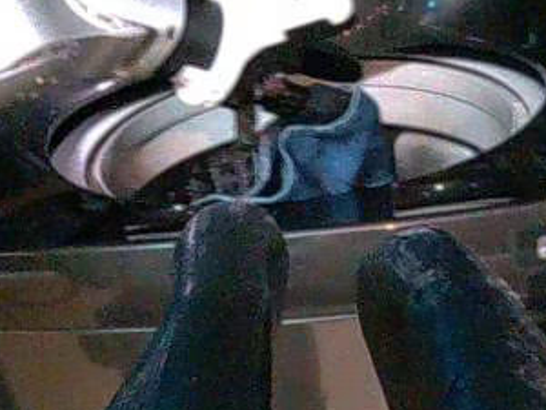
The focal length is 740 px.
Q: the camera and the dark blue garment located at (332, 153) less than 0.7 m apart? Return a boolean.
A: true
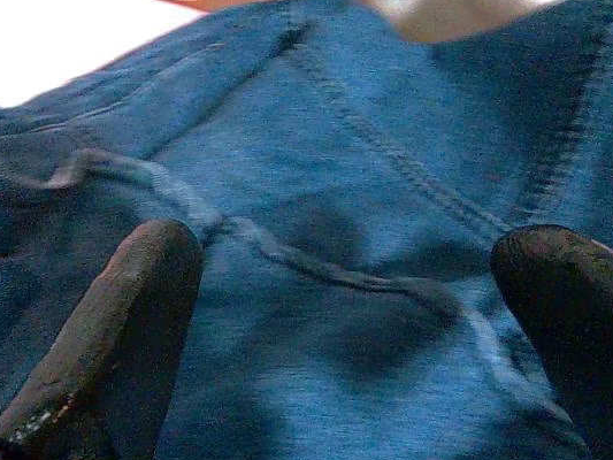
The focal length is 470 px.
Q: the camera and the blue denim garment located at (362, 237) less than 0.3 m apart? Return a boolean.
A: true
